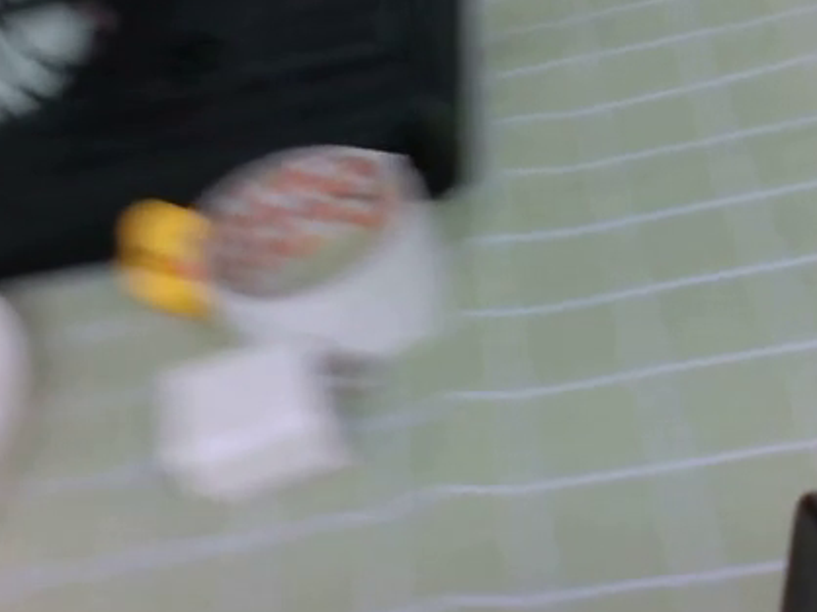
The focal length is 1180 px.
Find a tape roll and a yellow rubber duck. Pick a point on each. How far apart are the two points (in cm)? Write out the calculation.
Tape roll: at (325, 253), depth: about 48.9 cm
Yellow rubber duck: at (161, 235), depth: about 47.6 cm
Difference across the image: about 6.5 cm
Depth difference = 48.9 - 47.6 = 1.3 cm
Total distance = sqrt(difference across the image^2 + depth difference^2) = sqrt(6.5^2 + 1.3^2) = 6.6 cm
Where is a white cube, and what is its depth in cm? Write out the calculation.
Location: (247, 419)
Edge pixels: (228, 352), (263, 492)
Size in pixels = sqrt((263 - 228)^2 + (492 - 352)^2) = 144 px
True size: about 5.1 cm
Depth = focal length * true size / size in pixels = 1180 * 5.1 / 144 = 41.8 cm
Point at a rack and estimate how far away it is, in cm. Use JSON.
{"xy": [282, 18], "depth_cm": 62.5}
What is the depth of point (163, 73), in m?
0.62
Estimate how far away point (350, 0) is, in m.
0.62
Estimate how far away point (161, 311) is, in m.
0.50
